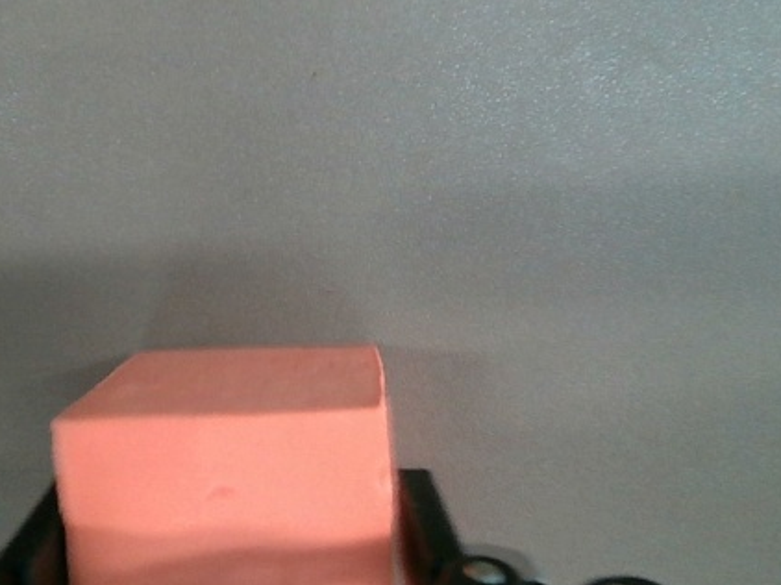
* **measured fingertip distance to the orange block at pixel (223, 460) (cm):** 4.6
